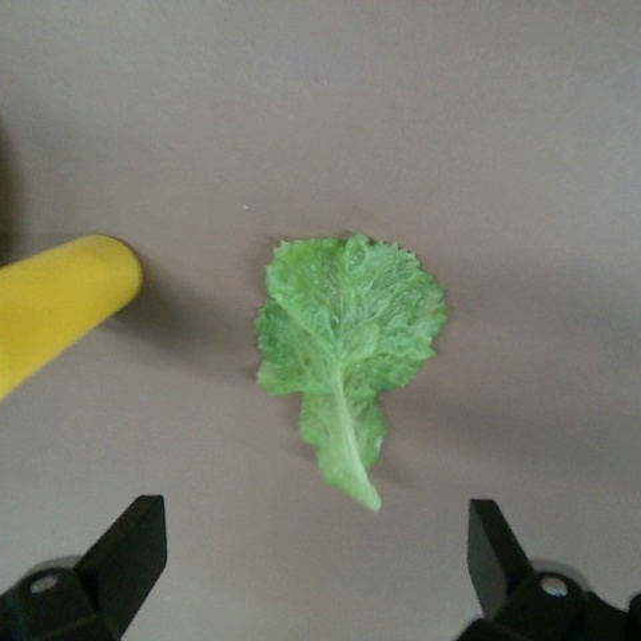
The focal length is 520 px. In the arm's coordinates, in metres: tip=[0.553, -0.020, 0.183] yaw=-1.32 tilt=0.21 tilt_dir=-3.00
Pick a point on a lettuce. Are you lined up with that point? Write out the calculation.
Lettuce: at (350, 319)
Going straight down, the gripper lands at: (341, 338)
Offset right in the image ≈ 0.005 m
Offset up in the image ≈ 0.011 m
Image right, in the arm's axes = (cos(yaw), sin(yaw)) = (cos(-1.32), sin(-1.32)) = (0.248, -0.969)
Image up, in the arm's axes = (-sin(yaw), cos(yaw)) = (0.969, 0.248)
Move = offset right × image right + offset up × image up = 0.005 × (0.248, -0.969) + 0.011 × (0.969, 0.248) = (0.012, -0.002) m
Goal = tip + move = (0.553, -0.020) + (0.012, -0.002) = (0.565, -0.022) m
Length of the move = √(0.012² + (-0.002)²) = 0.012 m
Lined up (within 0.02 m)? 0.012 < 0.02, so yes
